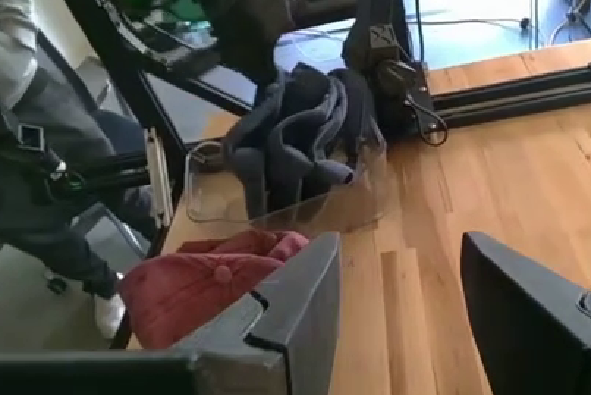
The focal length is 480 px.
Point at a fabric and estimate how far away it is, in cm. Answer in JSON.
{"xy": [184, 285], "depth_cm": 43.0}
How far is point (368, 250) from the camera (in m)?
0.61
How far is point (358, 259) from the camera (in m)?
0.60
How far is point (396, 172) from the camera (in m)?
0.71
